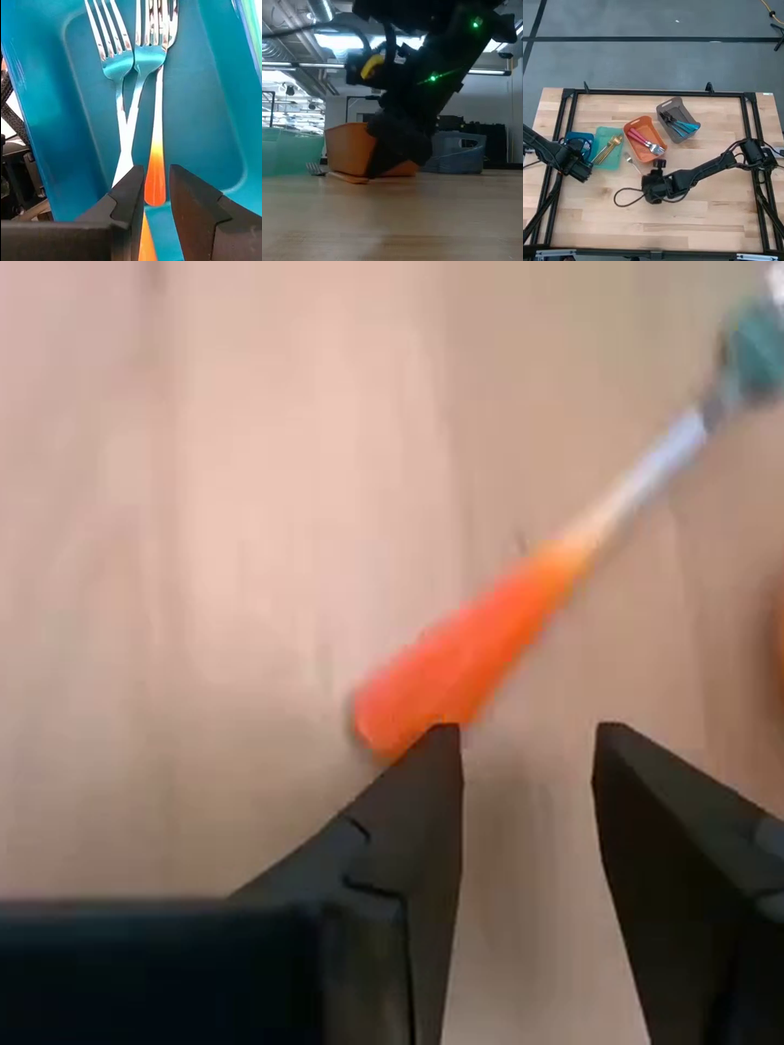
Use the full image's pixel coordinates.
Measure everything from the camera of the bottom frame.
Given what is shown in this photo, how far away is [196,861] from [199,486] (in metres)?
0.057

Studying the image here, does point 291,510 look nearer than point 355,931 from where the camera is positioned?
No

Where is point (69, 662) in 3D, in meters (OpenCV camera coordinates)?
(-0.045, 0.001, 0.104)

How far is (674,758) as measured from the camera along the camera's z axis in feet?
0.287

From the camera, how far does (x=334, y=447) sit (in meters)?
0.122

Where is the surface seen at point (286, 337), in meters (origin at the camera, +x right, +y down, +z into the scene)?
(-0.018, -0.054, 0.123)

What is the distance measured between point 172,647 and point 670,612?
0.300ft

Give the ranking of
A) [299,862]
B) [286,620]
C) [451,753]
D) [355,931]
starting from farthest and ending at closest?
[286,620]
[451,753]
[299,862]
[355,931]

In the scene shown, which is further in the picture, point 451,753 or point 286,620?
point 286,620

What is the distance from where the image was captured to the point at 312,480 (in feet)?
0.392

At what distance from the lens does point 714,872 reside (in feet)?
0.210

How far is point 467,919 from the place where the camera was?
112mm

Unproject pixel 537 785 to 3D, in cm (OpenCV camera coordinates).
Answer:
(2.5, 2.3, 12.0)

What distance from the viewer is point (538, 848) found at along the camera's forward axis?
0.388 feet

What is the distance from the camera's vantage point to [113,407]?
11.3 centimetres

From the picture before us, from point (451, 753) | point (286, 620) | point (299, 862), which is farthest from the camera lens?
point (286, 620)

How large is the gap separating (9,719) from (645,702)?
0.104m

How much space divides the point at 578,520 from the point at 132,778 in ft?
0.294

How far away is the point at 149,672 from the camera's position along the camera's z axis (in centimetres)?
10.7

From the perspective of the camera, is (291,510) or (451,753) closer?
(451,753)

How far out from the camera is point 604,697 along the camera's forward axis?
12.7cm

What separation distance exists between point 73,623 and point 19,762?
0.067 ft

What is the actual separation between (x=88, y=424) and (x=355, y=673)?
0.181 feet
